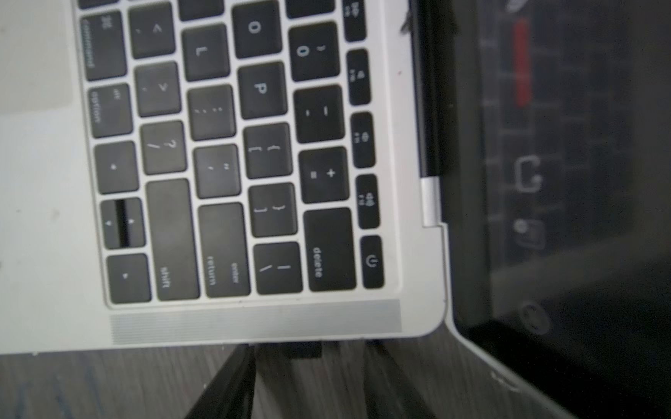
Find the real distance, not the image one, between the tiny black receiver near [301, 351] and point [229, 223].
0.050 m

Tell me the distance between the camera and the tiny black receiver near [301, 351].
0.091 m

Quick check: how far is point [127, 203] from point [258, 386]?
0.079 m

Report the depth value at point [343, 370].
0.097 m

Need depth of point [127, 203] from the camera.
0.080 m

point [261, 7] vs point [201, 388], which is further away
Point [201, 388]

